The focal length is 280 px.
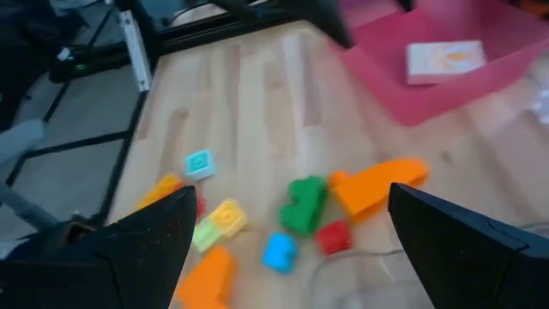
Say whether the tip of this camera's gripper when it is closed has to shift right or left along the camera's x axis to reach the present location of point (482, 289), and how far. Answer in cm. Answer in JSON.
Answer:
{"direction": "right", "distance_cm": 4.0}

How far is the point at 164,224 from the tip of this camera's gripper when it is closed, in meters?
0.051

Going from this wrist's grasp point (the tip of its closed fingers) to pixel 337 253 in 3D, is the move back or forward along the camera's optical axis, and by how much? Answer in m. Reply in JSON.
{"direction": "forward", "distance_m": 0.182}

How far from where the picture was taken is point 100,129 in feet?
5.827

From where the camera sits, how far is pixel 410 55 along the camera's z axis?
15.70 inches

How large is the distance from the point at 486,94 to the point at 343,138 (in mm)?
190

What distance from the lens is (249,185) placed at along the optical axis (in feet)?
1.196

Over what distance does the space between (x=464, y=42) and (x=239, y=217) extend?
1.265 feet

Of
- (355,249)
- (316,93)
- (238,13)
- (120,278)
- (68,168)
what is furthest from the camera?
(68,168)

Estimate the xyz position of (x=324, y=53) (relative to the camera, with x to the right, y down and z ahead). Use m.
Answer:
(0.088, -0.172, 0.484)

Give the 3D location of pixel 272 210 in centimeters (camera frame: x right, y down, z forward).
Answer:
(-0.1, 6.9, 33.7)

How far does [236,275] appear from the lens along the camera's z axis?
0.303 m

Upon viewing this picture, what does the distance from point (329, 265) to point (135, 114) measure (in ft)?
1.400

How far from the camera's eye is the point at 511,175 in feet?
0.959

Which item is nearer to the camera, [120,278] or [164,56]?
[120,278]

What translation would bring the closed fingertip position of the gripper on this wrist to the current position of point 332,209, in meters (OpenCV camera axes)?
(0.057, 0.045, 0.210)

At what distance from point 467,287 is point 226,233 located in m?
0.268

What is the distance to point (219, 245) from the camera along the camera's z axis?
296mm

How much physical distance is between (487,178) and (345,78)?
23.1cm

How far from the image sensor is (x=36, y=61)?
61.6cm

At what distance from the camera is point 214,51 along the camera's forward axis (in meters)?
0.573

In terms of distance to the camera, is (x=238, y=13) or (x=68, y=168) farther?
(x=68, y=168)

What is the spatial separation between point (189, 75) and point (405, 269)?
18.83 inches

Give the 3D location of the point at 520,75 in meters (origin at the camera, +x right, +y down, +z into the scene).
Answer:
(0.310, -0.097, 0.349)

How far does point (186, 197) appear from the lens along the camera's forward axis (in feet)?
0.312

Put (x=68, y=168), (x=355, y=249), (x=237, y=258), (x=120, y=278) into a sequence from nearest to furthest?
(x=120, y=278), (x=355, y=249), (x=237, y=258), (x=68, y=168)

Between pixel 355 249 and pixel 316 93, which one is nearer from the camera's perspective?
pixel 355 249
